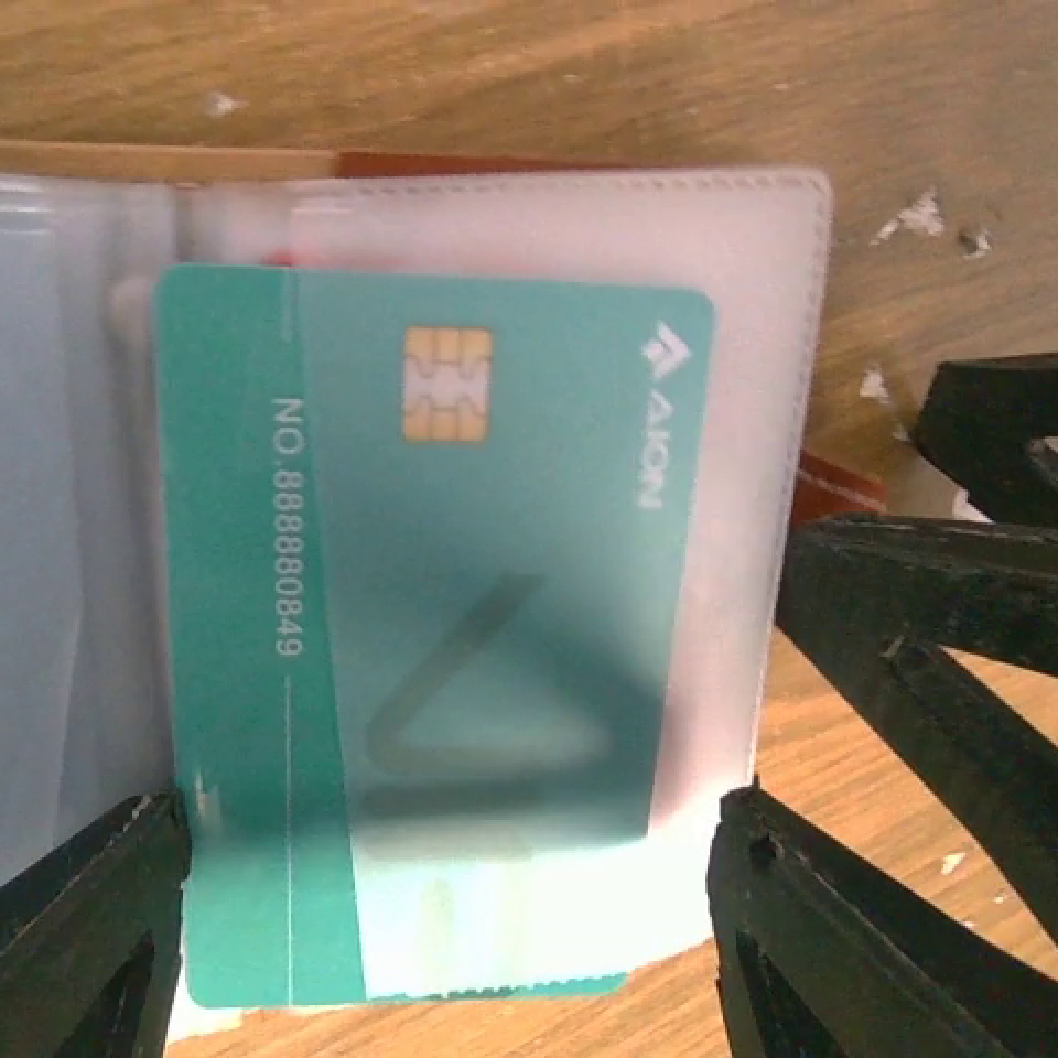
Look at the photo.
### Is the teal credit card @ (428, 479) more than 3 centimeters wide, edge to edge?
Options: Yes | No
Yes

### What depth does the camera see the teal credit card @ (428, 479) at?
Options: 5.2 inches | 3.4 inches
3.4 inches

